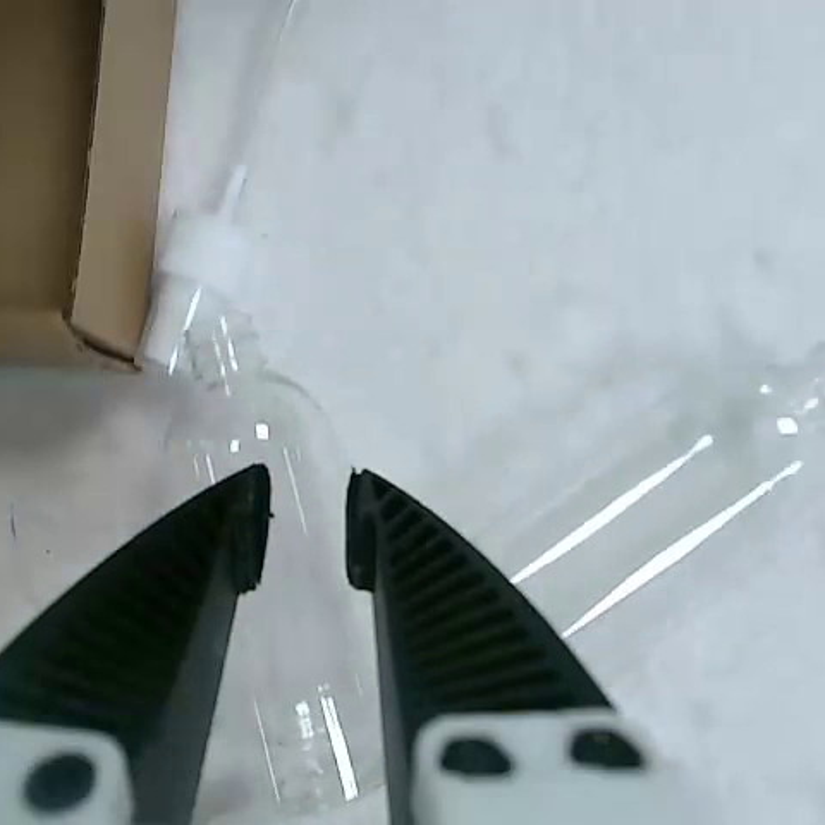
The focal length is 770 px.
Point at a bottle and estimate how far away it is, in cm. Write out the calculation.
Pixel: (715, 468)
Endpoints: (643, 407), (715, 563)
Size in pixels = √((715 − 643)² + (563 − 407)²) = 172 px
True size ≈ 4.5 cm
Depth = focal length × true size ÷ size in pixels = 770 × 4.5 ÷ 172 = 20.1 cm
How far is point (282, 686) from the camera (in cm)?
20.7
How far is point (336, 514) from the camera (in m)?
0.212
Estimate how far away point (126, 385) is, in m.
0.224
